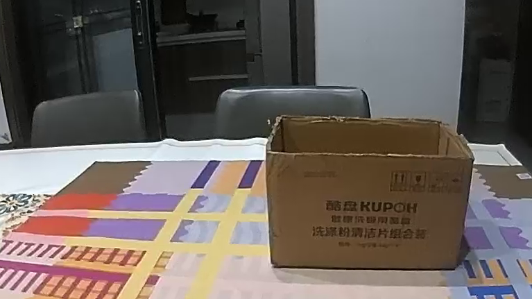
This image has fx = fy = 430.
Input: How wide is the cardboard box near [360, 191] from the gripper's point of view?
Output: About 22.6 cm.
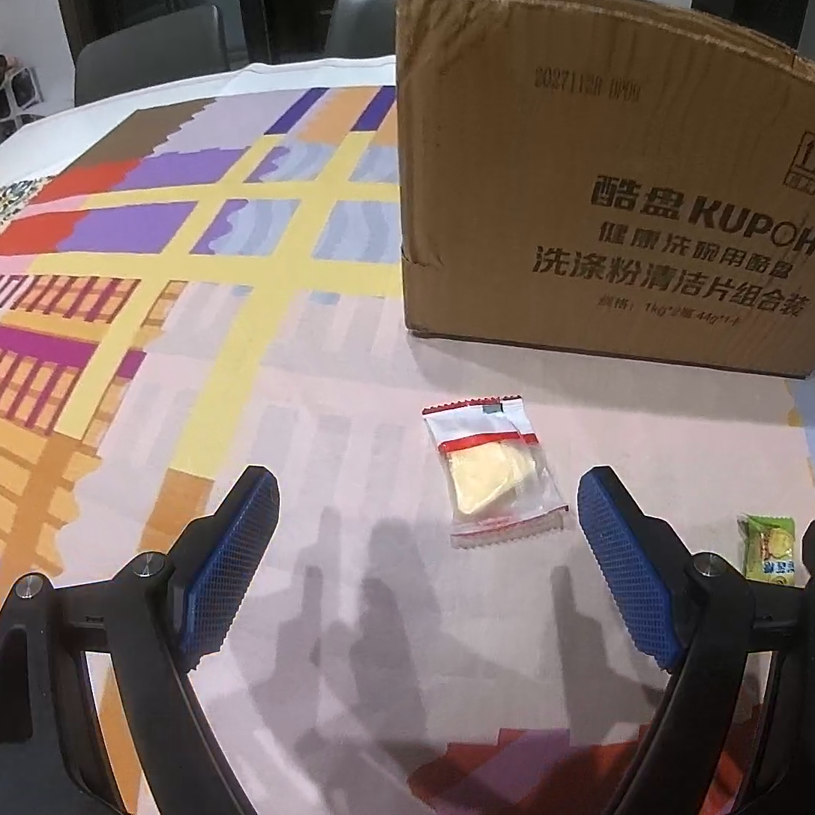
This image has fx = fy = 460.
Input: How wide is the yellow snack near [485, 471] from the gripper's point of view?
Output: About 2.1 cm.
